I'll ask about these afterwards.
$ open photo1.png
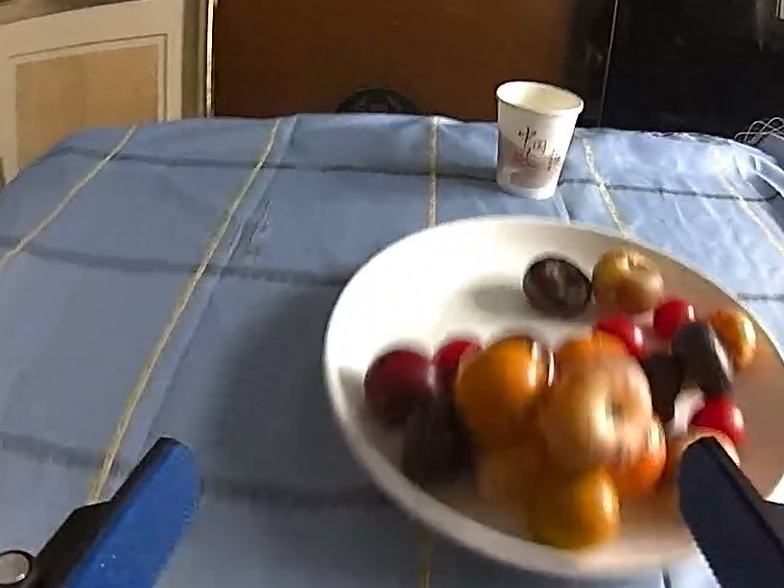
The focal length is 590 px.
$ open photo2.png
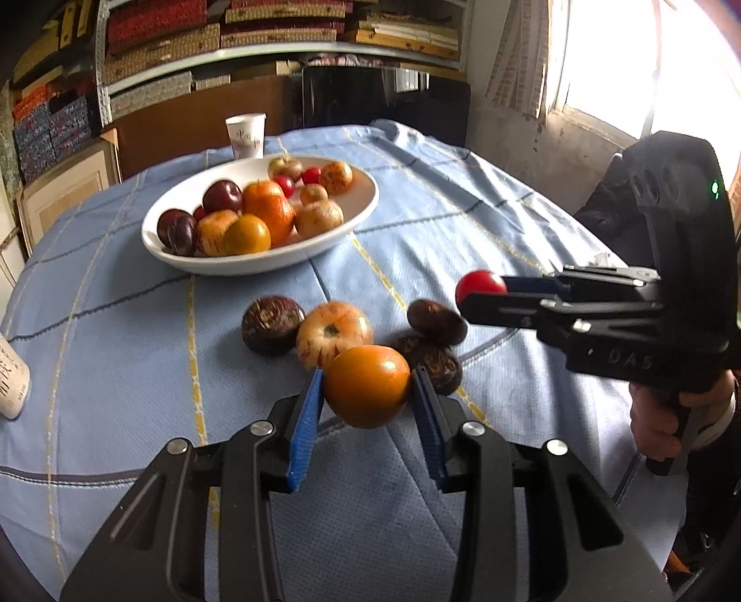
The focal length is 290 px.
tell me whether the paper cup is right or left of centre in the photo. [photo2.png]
Left.
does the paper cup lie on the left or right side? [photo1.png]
Right.
